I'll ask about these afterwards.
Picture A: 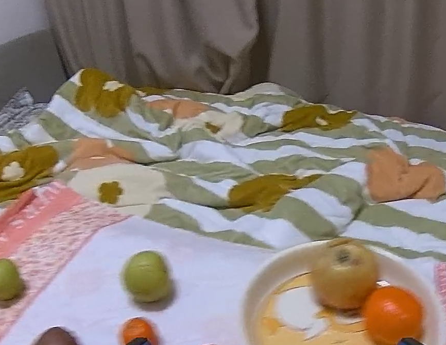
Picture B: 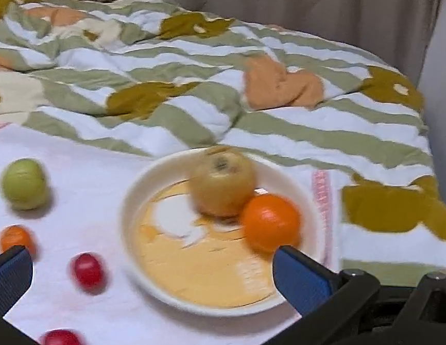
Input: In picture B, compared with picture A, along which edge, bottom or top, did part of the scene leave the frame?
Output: top
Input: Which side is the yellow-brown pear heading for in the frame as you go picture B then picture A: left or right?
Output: right
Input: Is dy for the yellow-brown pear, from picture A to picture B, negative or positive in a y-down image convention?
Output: negative
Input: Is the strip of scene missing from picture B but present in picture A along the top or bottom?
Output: top
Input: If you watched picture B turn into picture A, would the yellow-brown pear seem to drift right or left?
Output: right
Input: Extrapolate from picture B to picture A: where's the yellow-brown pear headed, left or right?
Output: right
